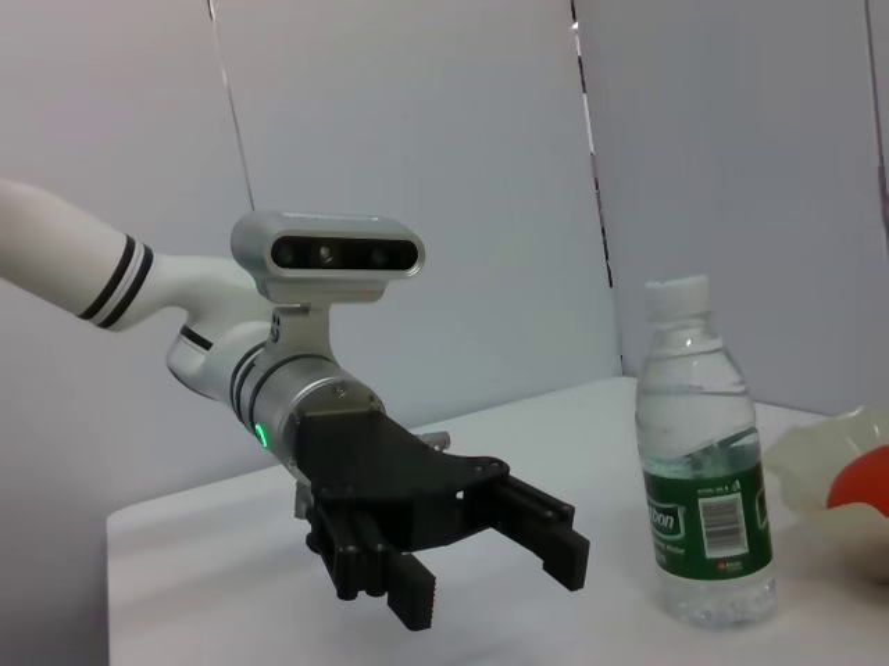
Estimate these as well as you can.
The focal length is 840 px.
The range from the camera to the bottle is 41.5 cm.
The longest visible dimension of the bottle is 17.5 cm.
The breadth of the bottle is about 5.7 cm.
